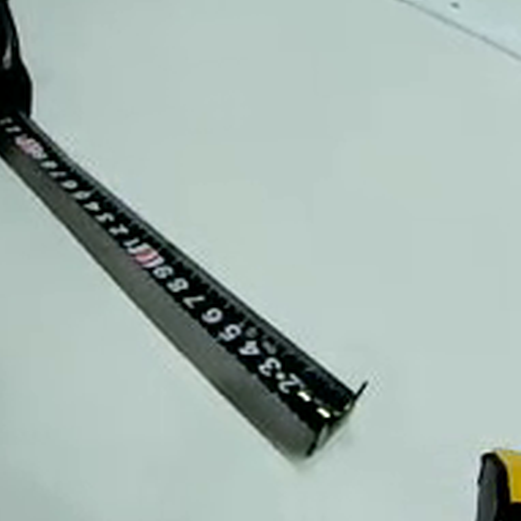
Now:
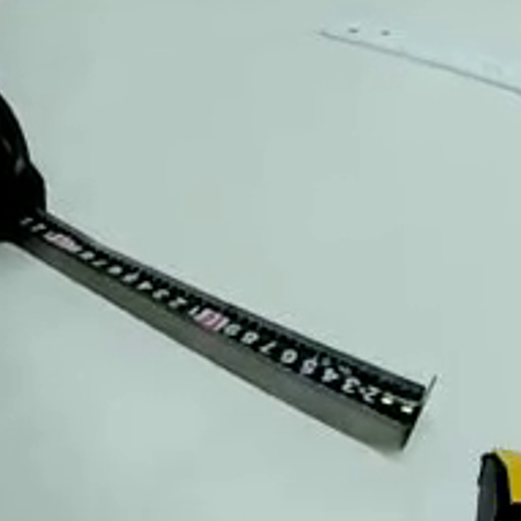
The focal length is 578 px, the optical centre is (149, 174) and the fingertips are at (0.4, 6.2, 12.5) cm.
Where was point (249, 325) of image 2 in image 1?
[182, 271]
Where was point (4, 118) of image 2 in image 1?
out of view
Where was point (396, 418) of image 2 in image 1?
[307, 420]
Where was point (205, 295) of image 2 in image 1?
[149, 228]
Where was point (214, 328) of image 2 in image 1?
[145, 266]
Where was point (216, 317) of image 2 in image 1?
[152, 254]
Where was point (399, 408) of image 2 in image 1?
[315, 409]
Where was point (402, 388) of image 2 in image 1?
[327, 386]
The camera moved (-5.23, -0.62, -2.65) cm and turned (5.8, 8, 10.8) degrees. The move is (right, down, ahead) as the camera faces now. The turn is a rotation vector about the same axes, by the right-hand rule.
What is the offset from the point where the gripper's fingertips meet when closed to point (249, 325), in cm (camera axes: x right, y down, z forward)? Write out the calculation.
In image 1: (182, 271)
Lens distortion: small
Without the rotation = (182, 271) rotated by (-5.8, -8, -10.8) degrees = (125, 332)
Parallax in x = 125 - 249 = -124 px
Pixels from centre = 125 - 149 = -24 px
Depth = (focal length * move right - pixels from centre * move ahead) / parallax = (578 * (-5.23) - (-24) * (-2.65)) / (-124) = (-3022.94 - 63.6) / (-124) = -3086.54 / (-124) = 24.9 cm
Right of the camera ≈ 4.4 cm
Down from the camera ≈ 6.7 cm
From the fingertips = (right, down, depth) - fingertips = (4.4, 6.7, 24.9) - (0.4, 6.2, 12.5) = (4.0, 0.5, 12.4) cm
Between the fingers? no
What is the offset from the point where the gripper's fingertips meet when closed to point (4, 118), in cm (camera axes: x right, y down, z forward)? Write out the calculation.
In image 1: out of view, so can't triangulate
Estimated depth ≈ 30.4 cm
Right of the camera ≈ -7.9 cm
Down from the camera ≈ -3.0 cm
From the fingertips = (right, down, depth) - fingertips = (-7.9, -3.0, 30.4) - (0.4, 6.2, 12.5) = (-8.3, -9.2, 17.9) cm
Between the fingers? no
